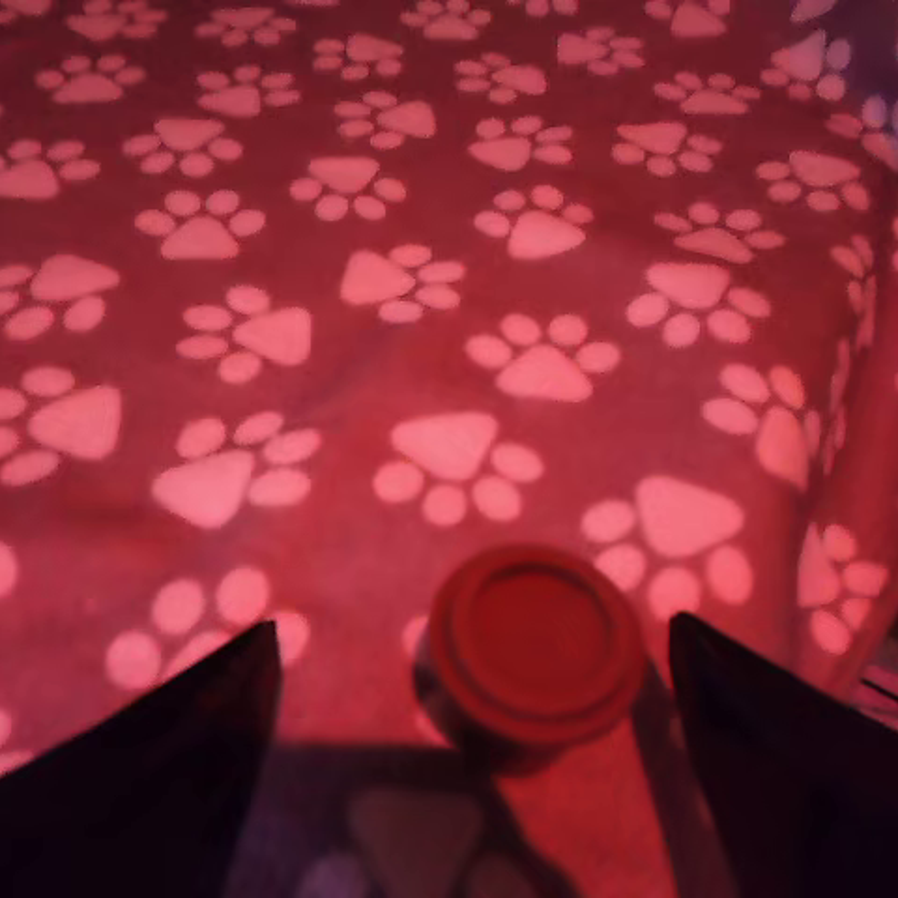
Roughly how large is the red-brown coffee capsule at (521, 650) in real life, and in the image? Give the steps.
True size ≈ 3.0 cm
Endpoints: (451, 573), (599, 737)
Apparent size = √((599 − 451)² + (737 − 573)²) = 221 px
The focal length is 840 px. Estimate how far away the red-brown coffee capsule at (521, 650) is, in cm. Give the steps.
Distance = focal length × true size ÷ apparent size = 840 × 3.0 ÷ 221 = 11.4 cm
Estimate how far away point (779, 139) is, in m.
0.262
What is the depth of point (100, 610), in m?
0.146
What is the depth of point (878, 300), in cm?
24.2
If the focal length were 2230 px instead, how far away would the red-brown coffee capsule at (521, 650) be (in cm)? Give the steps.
Distance = focal length × true size ÷ apparent size = 2230 × 3.0 ÷ 221 = 30.3 cm
